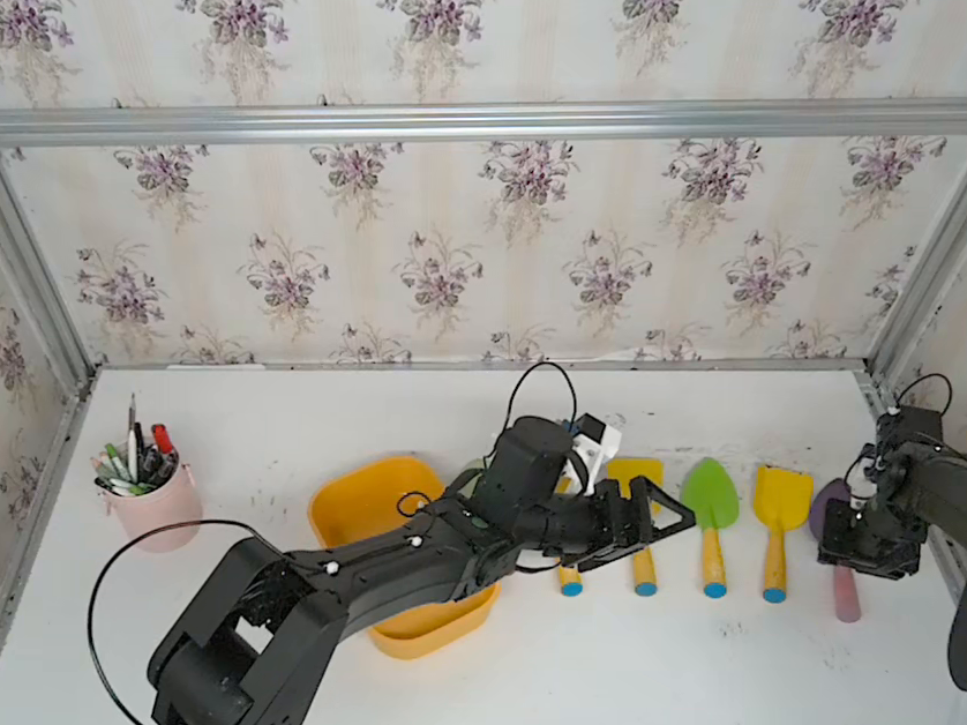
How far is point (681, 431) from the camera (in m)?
1.166
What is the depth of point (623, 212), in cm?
110.0
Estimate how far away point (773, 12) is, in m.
0.907
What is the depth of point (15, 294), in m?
1.115
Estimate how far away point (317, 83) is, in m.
0.957
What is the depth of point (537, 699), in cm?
92.2
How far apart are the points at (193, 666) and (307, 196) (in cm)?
69.3
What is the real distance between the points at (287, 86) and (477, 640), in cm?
66.4
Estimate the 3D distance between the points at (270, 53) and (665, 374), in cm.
69.5
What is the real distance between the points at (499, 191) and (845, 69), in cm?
41.6
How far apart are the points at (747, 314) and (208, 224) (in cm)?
75.8
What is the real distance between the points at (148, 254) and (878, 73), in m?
0.918
